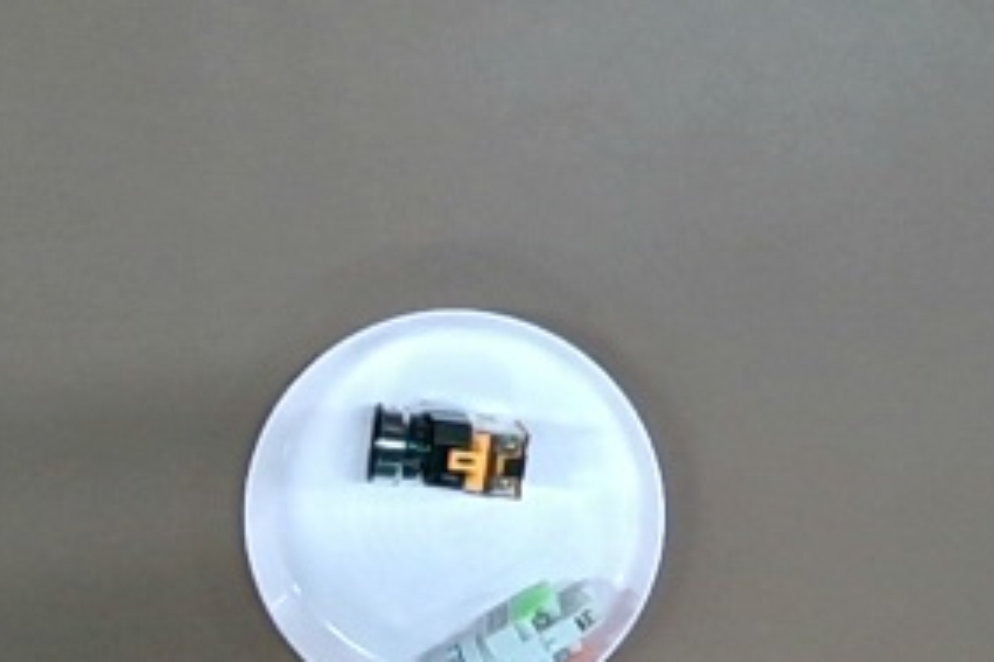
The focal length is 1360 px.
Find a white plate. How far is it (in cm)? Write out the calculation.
Location: (376, 572)
Endpoints: (246, 514), (663, 514)
Size in pixels = 663 - 246 = 417 px
Actual size ≈ 18.5 cm
Depth = focal length · actual size / size in pixels = 1360 · 18.5 / 417 = 60.3 cm
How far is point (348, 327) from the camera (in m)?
0.603
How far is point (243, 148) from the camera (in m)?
0.593
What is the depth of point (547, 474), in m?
0.608
